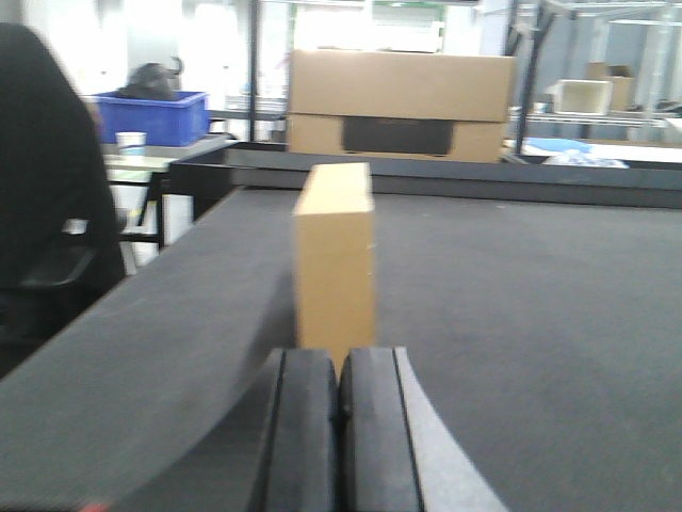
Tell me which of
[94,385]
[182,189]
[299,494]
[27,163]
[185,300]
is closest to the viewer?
[299,494]

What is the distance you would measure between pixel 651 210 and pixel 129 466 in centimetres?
109.5

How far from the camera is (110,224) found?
121.9cm

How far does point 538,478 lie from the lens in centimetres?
34.4

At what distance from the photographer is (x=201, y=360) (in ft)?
1.526

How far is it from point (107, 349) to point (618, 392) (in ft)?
1.464

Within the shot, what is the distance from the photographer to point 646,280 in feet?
2.314

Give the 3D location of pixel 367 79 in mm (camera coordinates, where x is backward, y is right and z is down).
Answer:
(-1104, 80, -325)

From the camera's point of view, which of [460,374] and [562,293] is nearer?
[460,374]

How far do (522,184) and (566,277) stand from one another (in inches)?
18.22

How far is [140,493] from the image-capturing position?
0.072 meters

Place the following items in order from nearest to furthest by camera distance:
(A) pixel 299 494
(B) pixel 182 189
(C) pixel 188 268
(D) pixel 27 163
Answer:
(A) pixel 299 494, (C) pixel 188 268, (D) pixel 27 163, (B) pixel 182 189

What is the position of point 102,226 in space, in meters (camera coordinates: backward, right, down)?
(-1.195, -0.511, -0.017)

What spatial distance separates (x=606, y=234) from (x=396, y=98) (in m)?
0.484

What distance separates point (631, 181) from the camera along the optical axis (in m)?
1.105

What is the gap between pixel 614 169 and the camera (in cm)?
109.9

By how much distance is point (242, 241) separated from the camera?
2.636 ft

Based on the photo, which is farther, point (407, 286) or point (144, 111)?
point (144, 111)

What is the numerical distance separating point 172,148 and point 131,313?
1.284 m

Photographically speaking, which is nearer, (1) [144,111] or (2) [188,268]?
(2) [188,268]

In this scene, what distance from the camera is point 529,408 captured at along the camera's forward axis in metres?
0.418

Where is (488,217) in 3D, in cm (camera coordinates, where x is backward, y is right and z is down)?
(-99.3, 30.1, -3.2)

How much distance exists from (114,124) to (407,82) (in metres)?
1.086
